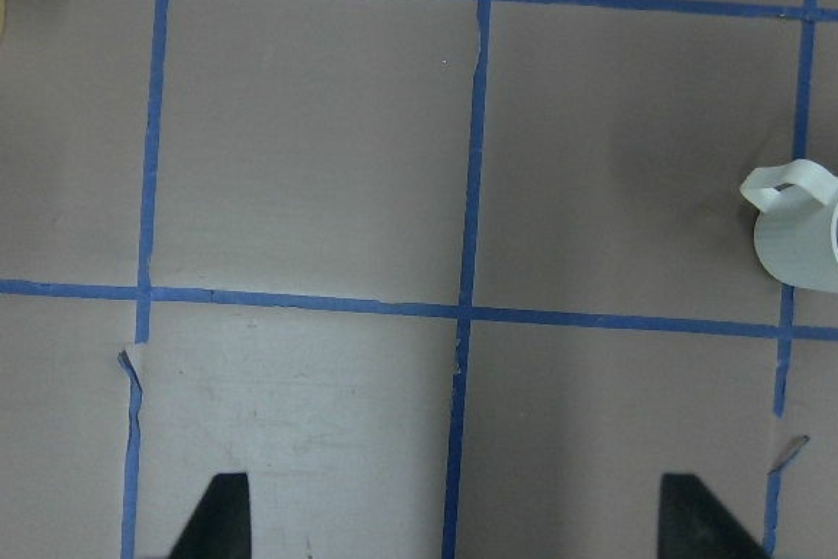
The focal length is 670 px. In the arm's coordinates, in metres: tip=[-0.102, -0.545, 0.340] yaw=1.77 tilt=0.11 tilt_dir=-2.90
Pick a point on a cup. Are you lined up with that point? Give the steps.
Cup: at (806, 220)
Going straight down, the gripper lands at: (417, 326)
Error right in the image: about 0.248 m
Error up in the image: about 0.072 m
Image right, in the arm's axes = (cos(yaw), sin(yaw)) = (cos(1.77), sin(1.77)) = (-0.198, 0.980)
Image up, in the arm's axes = (-sin(yaw), cos(yaw)) = (-0.980, -0.198)
Move = error right * image right + error up * image up = 0.248 * (-0.198, 0.980) + 0.072 * (-0.980, -0.198) = (-0.120, 0.229) m
Target = tip + move = (-0.102, -0.545) + (-0.120, 0.229) = (-0.222, -0.316) m
Distance to move = sqrt((-0.120)^2 + 0.229^2) = 0.259 m
Lined up (within 0.02 m)? 0.259 >= 0.02, so no
